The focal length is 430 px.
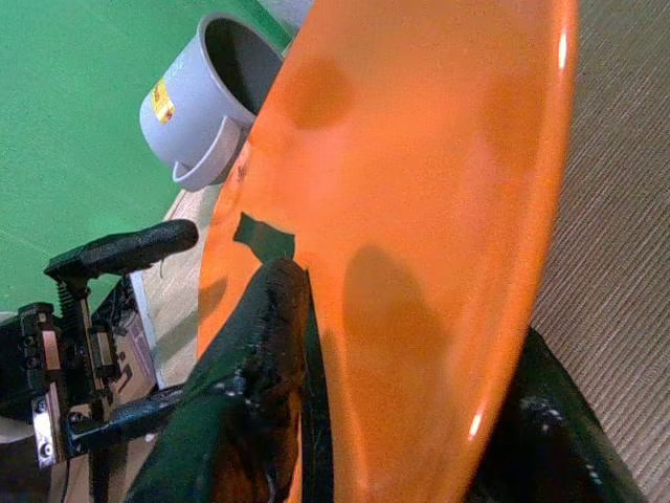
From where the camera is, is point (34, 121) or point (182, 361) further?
point (34, 121)

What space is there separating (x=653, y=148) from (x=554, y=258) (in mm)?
42

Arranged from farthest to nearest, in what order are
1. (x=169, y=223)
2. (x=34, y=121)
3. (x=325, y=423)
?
(x=34, y=121), (x=169, y=223), (x=325, y=423)

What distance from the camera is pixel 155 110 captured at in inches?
9.71

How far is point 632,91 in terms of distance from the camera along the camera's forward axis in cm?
13.7

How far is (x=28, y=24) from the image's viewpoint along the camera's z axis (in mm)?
300

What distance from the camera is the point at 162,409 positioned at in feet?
0.650

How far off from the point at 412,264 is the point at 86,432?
187 mm

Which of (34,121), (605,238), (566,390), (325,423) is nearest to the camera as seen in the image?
(566,390)

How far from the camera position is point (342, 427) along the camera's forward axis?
85mm

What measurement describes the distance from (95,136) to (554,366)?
37.5cm

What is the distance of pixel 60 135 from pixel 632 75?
1.215ft

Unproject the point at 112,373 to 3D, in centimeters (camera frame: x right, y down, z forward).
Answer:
(-11.4, 6.5, 22.1)

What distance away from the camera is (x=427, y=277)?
0.262 ft

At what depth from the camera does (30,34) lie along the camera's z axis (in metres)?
0.302

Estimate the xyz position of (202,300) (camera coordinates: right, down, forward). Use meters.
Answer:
(-0.073, 0.029, 0.240)

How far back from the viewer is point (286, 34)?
34.4 cm

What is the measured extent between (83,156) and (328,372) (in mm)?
340

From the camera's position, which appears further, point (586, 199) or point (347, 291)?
point (586, 199)

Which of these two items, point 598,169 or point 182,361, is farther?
point 182,361

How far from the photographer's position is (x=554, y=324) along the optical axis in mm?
122

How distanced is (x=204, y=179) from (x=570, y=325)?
0.186 meters

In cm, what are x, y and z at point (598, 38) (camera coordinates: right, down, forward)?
(9.7, -7.6, 15.5)
